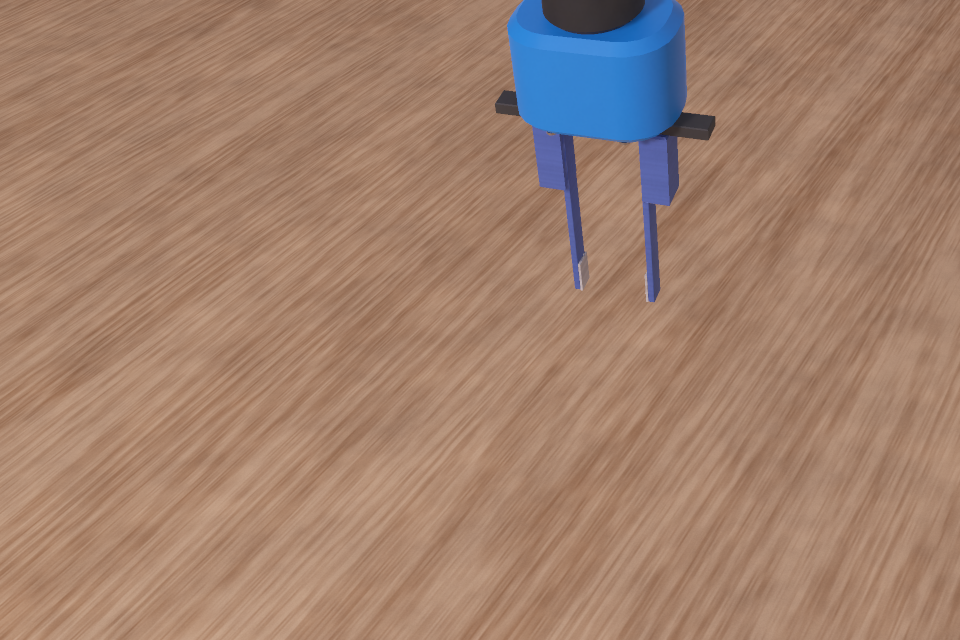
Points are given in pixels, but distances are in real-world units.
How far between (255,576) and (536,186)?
49.3 cm

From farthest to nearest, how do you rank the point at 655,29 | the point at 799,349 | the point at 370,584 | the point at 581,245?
1. the point at 799,349
2. the point at 370,584
3. the point at 581,245
4. the point at 655,29

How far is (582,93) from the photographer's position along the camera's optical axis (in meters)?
0.583

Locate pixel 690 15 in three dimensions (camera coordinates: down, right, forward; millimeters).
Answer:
(-326, 225, 1471)

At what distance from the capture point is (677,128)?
0.603 m

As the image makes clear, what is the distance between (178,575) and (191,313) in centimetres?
28.6

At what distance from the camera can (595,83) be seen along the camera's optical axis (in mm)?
577

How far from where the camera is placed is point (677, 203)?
3.650 ft

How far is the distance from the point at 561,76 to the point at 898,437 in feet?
1.252

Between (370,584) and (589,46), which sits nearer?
(589,46)

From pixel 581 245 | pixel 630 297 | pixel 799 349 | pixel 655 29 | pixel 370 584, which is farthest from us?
pixel 630 297

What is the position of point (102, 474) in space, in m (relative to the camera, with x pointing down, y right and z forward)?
(0.096, -0.235, 0.857)

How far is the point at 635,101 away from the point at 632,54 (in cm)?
2.3

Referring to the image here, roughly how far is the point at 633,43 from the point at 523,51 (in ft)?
0.159

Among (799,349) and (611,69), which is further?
(799,349)

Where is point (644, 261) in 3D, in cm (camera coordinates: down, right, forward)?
(-4.4, 12.4, 103.7)

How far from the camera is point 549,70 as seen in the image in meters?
0.581

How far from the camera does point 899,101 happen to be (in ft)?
4.108

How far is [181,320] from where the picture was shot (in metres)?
1.007

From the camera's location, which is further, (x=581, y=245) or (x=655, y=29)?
(x=581, y=245)

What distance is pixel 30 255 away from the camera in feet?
3.630

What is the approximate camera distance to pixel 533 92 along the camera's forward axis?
594mm

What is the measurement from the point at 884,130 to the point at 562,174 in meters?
0.649
